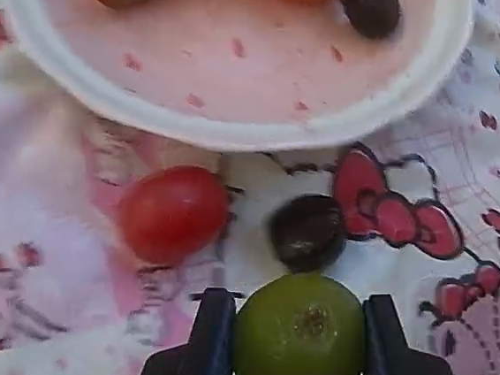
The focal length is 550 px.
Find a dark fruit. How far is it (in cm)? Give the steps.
Position in the image: (308, 227)
Endpoints: (272, 246), (344, 220)
Size in the image = sqrt((344 - 272)**2 + (246 - 220)**2) = 77 px
Actual size ~ 2.4 cm
Distance from the camera = focal length * actual size / size in the image = 550 * 2.4 / 77 = 17.1 cm
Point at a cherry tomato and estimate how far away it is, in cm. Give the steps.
Position in the image: (170, 211)
Endpoints: (125, 242), (221, 184)
Size in the image = sqrt((221 - 125)**2 + (242 - 184)**2) = 112 px
Actual size ~ 3.5 cm
Distance from the camera = focal length * actual size / size in the image = 550 * 3.5 / 112 = 17.2 cm
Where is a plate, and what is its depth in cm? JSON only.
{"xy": [225, 67], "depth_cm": 20.4}
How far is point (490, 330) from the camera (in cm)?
16.9
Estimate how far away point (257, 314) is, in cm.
10.9
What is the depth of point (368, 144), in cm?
20.0
